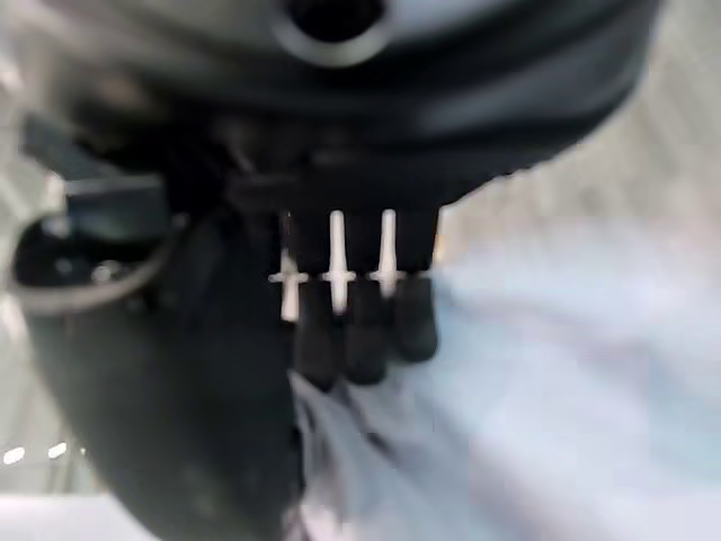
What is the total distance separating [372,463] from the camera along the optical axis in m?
0.11

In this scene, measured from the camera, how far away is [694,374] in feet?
0.45

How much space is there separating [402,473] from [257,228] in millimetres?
89

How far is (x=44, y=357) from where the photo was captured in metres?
0.05

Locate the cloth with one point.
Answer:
(542, 382)

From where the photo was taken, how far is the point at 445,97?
0.154 ft

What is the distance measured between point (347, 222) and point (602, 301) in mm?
131

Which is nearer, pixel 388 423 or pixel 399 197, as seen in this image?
pixel 399 197

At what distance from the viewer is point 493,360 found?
0.14 metres

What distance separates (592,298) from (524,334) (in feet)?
0.13

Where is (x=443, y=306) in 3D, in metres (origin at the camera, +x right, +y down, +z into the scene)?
(0.039, 0.011, 0.157)

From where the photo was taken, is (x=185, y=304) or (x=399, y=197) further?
(x=399, y=197)

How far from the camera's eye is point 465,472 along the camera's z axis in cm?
11.5

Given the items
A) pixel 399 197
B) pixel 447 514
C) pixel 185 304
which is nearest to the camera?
pixel 185 304

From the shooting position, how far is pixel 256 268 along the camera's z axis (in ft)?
0.20

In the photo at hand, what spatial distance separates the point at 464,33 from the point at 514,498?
5.20 inches

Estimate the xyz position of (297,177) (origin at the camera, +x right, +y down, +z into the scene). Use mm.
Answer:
(-11, -19, 60)

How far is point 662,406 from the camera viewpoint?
134 mm
